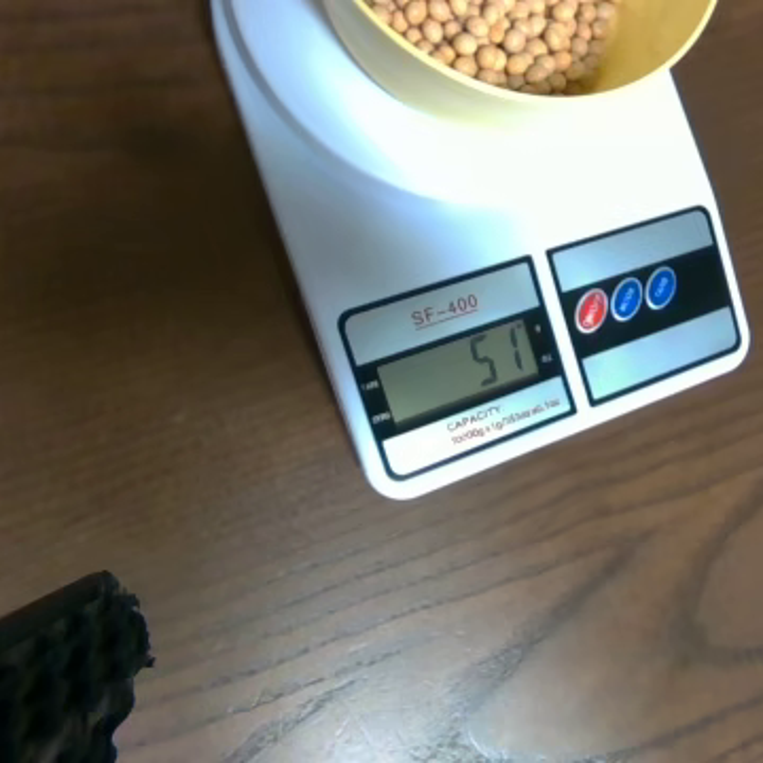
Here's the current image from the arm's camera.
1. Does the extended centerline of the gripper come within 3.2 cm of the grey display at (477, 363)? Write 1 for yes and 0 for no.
1
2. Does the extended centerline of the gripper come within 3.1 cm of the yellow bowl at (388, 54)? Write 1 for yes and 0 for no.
0
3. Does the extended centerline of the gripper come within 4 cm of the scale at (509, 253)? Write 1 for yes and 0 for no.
1
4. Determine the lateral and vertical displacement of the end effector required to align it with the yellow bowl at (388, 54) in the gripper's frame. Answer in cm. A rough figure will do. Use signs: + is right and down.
[-2, -7]
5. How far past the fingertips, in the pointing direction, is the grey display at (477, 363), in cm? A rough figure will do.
13
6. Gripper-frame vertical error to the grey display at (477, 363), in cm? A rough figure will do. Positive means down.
2
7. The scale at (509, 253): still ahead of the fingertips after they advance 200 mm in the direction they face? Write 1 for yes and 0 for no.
0
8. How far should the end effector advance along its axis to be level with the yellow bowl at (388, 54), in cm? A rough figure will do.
11
